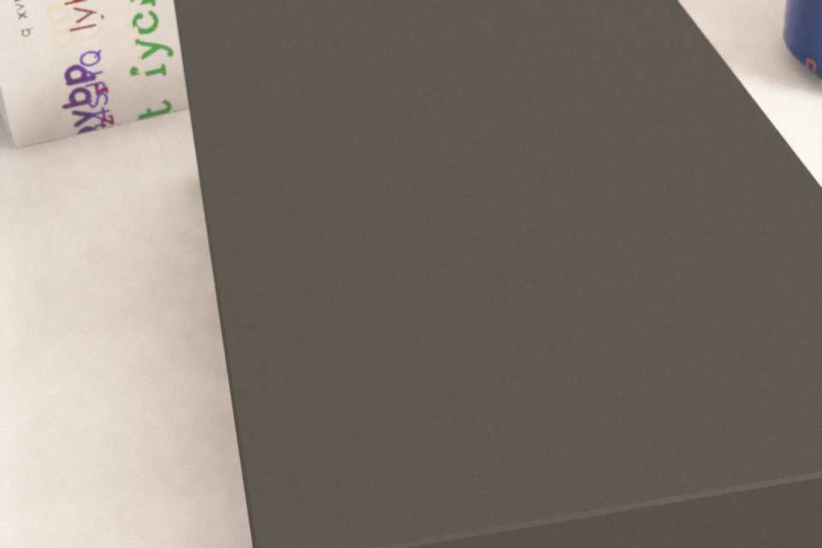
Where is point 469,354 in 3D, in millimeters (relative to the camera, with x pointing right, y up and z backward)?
(13, -17, -320)

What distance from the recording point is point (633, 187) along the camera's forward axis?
1.215 feet

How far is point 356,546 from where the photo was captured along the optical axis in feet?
0.908

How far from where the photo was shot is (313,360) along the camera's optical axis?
0.321 metres

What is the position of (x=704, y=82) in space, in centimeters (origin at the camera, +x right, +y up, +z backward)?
(8.0, 5.2, -41.1)

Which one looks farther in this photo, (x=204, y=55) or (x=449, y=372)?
(x=204, y=55)

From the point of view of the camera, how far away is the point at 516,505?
0.930 ft

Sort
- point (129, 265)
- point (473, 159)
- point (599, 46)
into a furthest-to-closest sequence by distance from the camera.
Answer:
point (129, 265) > point (599, 46) > point (473, 159)

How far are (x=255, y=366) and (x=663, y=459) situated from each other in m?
0.088

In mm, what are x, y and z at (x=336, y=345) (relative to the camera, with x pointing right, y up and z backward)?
(-16, -15, -325)

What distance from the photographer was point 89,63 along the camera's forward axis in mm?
519

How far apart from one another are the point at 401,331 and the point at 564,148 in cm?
8.5

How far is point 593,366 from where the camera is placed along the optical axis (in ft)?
1.035

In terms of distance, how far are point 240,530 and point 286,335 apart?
6.9cm

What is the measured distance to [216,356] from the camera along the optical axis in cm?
42.9

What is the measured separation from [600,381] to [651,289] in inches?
1.35

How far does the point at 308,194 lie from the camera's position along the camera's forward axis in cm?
37.3

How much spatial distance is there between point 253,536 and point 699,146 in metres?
0.168

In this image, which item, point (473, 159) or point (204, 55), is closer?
point (473, 159)

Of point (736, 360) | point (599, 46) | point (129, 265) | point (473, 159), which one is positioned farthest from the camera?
point (129, 265)

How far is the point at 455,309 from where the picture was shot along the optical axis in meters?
0.333

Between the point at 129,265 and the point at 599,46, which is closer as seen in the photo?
the point at 599,46

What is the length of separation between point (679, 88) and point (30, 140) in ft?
0.778
